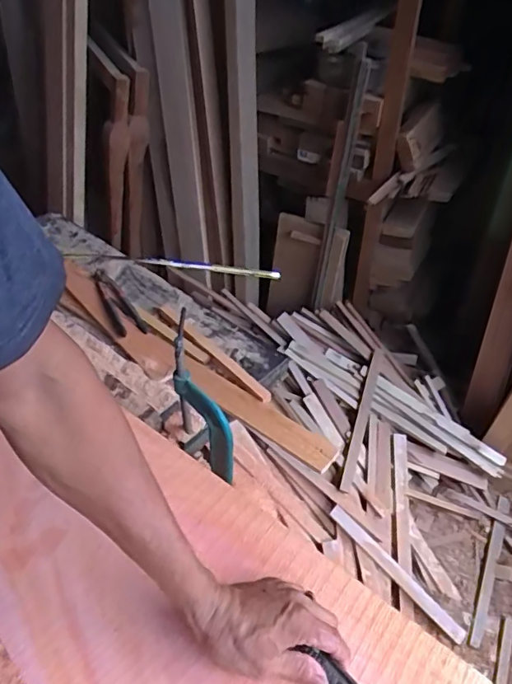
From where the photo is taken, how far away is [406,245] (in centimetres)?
171.0

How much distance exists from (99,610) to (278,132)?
1.47m

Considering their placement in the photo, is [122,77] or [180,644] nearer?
[180,644]

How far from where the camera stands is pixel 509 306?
1.54 metres

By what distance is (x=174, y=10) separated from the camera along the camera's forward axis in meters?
1.33

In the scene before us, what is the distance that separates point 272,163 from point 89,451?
1.50 meters

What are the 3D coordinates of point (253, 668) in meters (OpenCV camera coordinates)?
(-0.003, 0.287, 0.462)

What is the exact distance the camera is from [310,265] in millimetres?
1678

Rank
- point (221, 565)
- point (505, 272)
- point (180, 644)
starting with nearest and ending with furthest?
point (180, 644), point (221, 565), point (505, 272)

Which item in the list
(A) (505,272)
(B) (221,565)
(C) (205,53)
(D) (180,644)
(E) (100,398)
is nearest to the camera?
(E) (100,398)

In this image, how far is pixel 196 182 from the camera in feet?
5.23

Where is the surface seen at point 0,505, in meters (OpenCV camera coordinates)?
(-0.290, 0.186, 0.598)

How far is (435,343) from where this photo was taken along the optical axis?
1879 mm

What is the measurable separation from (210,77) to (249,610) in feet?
4.34

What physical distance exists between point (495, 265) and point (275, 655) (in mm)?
1586

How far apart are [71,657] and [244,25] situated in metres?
1.35

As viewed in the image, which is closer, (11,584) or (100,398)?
(100,398)

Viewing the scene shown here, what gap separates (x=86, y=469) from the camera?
443 millimetres

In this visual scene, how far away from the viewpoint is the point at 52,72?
5.024 ft

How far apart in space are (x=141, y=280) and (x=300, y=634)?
2.723ft

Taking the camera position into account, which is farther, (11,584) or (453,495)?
(453,495)

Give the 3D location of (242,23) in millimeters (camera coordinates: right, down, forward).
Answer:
(-33, -781, 1291)

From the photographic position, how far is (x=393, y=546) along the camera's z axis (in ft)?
4.72
